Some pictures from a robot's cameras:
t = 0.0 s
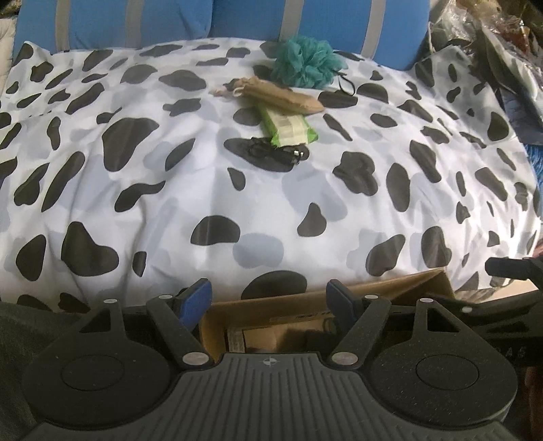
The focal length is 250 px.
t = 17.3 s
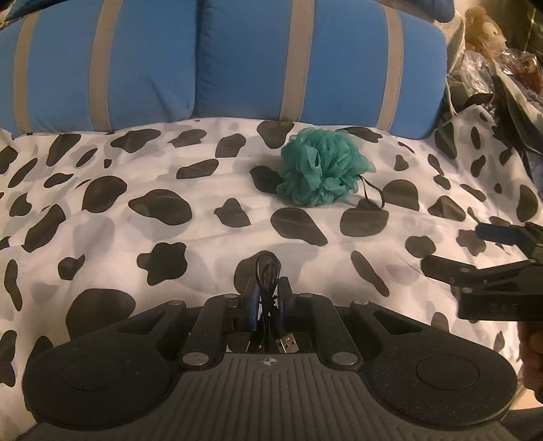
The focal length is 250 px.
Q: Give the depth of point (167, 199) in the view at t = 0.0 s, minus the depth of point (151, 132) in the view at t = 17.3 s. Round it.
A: -19 centimetres
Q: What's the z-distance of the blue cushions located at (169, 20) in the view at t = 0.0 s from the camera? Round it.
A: ~41 centimetres
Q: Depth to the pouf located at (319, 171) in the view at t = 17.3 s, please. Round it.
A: ~30 centimetres
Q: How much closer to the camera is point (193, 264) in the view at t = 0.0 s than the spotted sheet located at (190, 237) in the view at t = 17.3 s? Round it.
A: 5 centimetres
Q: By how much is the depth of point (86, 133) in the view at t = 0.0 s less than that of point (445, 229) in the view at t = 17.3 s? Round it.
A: 5 centimetres
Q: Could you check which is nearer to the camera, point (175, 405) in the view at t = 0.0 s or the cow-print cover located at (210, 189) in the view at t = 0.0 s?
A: Point (175, 405) in the view at t = 0.0 s
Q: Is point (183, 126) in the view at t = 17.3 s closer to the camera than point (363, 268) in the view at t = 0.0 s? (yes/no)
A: No
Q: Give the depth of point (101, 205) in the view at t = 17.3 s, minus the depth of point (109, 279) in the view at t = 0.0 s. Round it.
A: 5 centimetres
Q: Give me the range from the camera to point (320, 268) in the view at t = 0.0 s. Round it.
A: ~26 centimetres
